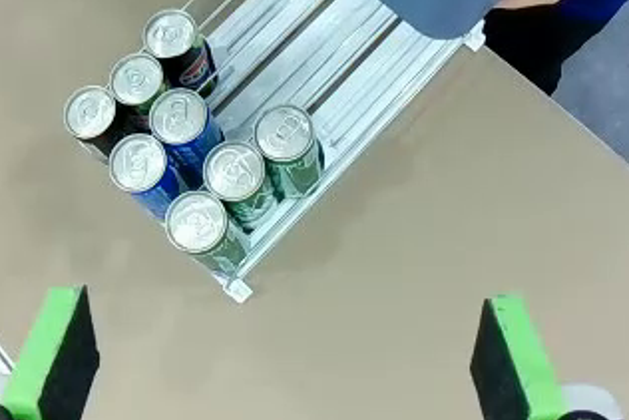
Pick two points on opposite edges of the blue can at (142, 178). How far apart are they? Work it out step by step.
True size ≈ 4.6 cm
Edge pixels: (130, 194), (164, 152)
Size in pixels = √((164 − 130)² + (194 − 152)²) = 54 px
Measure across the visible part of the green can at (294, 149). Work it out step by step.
True size ≈ 4.6 cm
Edge pixels: (264, 161), (316, 141)
Size in pixels = √((316 − 264)² + (161 − 141)²) = 56 px
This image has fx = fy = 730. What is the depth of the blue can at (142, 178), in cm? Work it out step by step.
Depth = focal length × true size / size in pixels = 730 × 4.6 / 54 = 62.2 cm
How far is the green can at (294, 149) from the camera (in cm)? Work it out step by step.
Depth = focal length × true size / size in pixels = 730 × 4.6 / 56 = 60.0 cm
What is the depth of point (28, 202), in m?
0.764
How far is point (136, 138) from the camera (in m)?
0.617
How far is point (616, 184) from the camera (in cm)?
68.6
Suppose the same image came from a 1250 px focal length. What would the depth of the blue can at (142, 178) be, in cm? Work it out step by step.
Depth = focal length × true size / size in pixels = 1250 × 4.6 / 54 = 106.5 cm
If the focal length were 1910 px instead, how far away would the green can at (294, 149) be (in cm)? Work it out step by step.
Depth = focal length × true size / size in pixels = 1910 × 4.6 / 56 = 156.9 cm
